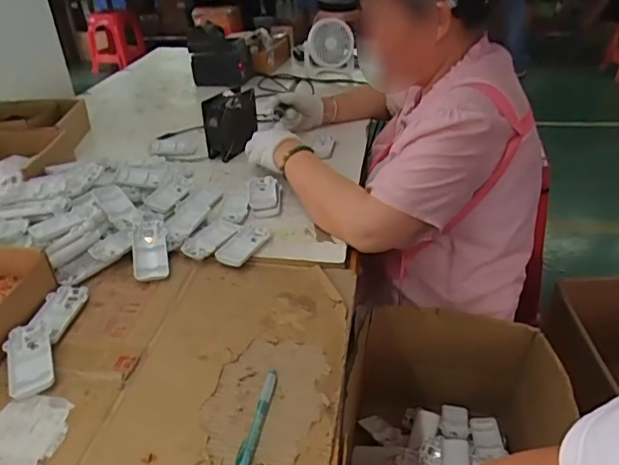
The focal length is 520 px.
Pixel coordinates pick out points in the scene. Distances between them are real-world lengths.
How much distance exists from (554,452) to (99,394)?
0.441m

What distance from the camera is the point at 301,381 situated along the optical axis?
572 millimetres

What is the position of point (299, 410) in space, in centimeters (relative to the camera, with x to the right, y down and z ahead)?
(-1.0, 18.6, 54.3)

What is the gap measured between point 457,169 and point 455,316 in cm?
23.7

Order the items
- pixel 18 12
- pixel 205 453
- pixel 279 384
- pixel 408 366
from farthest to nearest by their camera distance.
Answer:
pixel 18 12 > pixel 408 366 > pixel 279 384 > pixel 205 453

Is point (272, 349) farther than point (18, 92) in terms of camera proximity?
No

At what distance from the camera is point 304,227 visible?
2.601 ft

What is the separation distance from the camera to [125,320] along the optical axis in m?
0.638

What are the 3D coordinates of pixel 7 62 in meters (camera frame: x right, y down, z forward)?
(-0.793, -0.445, 1.364)

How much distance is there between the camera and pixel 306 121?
1034mm

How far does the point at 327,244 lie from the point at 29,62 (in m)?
1.073

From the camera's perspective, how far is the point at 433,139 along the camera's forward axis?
0.729m

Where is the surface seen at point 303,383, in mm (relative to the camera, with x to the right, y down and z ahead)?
(-7, 165, 571)

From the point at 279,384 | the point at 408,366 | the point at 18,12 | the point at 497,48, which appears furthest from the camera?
the point at 18,12

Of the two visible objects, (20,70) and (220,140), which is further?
(20,70)

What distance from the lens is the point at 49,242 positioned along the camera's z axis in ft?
2.268

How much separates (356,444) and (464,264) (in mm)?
357

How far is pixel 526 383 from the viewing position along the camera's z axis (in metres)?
0.883

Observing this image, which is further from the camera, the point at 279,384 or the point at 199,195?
the point at 199,195

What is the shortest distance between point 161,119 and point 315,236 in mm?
572

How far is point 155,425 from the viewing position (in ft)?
1.706

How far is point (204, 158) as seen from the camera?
38.39 inches

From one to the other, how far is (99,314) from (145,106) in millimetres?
697
